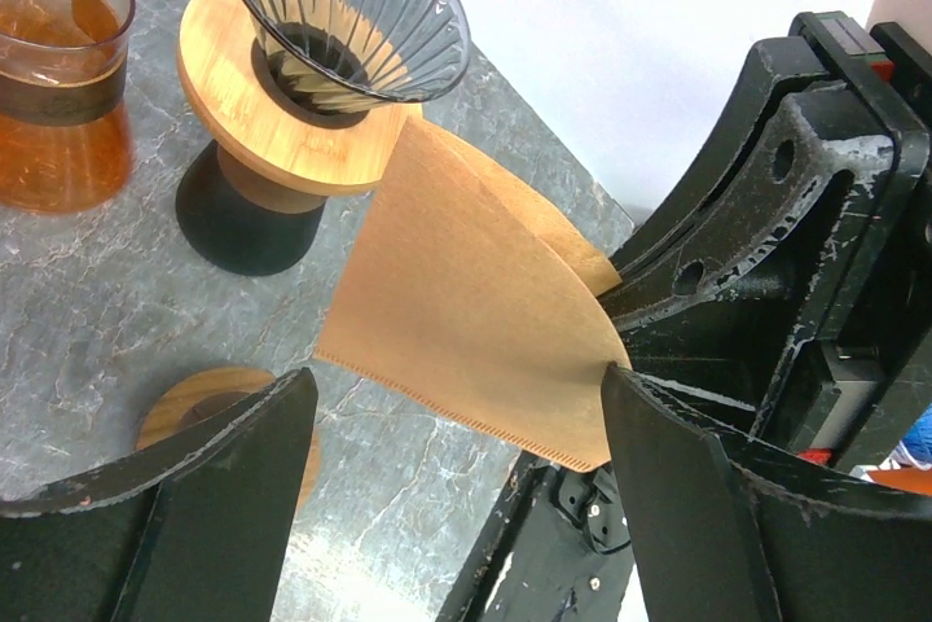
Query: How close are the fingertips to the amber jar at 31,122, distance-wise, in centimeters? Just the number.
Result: 24.8
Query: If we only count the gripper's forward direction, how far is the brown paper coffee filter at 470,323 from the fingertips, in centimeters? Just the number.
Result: 1.1
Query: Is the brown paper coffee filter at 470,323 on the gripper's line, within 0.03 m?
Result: yes
